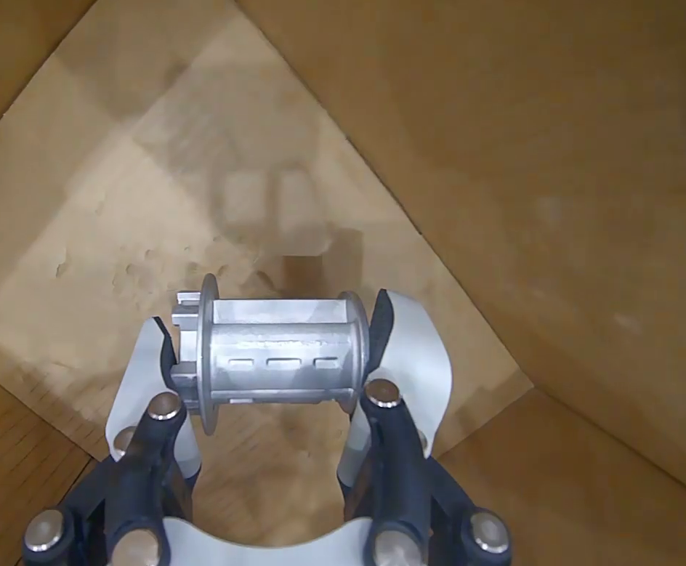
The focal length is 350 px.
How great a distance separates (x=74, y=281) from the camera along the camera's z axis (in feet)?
0.532

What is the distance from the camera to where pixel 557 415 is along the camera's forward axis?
0.203 meters

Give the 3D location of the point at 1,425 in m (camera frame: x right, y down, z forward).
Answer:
(-0.171, 0.072, 0.144)

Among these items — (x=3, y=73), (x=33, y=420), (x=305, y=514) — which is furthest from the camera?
(x=305, y=514)

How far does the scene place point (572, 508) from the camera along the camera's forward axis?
0.520 feet

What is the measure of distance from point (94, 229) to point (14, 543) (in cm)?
14.2

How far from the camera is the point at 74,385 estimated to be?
6.69 inches

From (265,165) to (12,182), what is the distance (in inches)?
4.92

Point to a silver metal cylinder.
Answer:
(279, 357)

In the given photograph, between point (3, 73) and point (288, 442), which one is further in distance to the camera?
point (288, 442)

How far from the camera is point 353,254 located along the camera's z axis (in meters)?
0.190

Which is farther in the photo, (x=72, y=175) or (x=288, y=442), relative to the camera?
(x=288, y=442)

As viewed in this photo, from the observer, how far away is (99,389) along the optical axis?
174 millimetres

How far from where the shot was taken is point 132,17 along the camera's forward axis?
5.60 inches

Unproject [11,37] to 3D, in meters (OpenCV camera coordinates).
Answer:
(-0.126, -0.096, 0.112)

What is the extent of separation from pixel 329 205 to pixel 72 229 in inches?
5.16

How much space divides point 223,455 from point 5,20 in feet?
0.741

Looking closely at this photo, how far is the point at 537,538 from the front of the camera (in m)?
0.157
